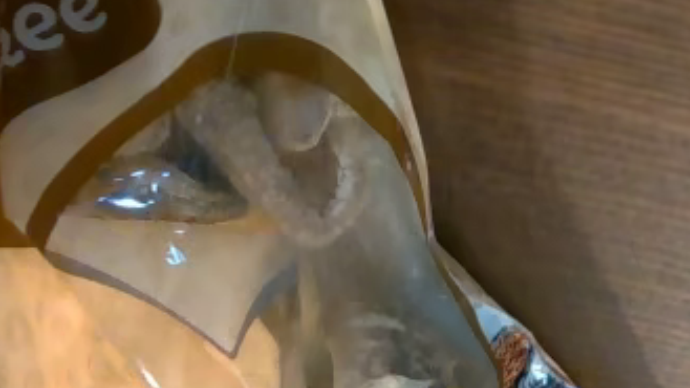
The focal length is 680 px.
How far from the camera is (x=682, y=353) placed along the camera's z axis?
15.3 cm

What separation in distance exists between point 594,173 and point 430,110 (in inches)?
1.52

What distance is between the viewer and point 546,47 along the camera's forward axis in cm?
14.0

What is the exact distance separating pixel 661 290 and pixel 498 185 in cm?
4.6

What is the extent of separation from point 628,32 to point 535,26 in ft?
0.062

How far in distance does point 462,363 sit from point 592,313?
0.044 m

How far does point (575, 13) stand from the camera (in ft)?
0.448

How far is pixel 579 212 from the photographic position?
148 millimetres

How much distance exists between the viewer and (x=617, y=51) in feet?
0.448

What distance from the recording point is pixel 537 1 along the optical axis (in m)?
0.137

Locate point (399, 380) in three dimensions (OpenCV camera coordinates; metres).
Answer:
(0.011, 0.035, 0.127)

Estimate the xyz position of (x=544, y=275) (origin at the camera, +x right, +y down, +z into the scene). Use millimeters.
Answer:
(47, 19, 155)

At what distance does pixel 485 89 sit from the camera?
14.5 centimetres

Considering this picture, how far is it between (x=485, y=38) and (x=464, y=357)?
66mm

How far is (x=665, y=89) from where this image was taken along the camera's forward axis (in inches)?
5.38

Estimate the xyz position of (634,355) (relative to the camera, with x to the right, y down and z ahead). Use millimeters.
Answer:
(70, 39, 156)

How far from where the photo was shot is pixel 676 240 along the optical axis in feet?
0.477

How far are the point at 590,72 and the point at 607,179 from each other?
0.024 meters
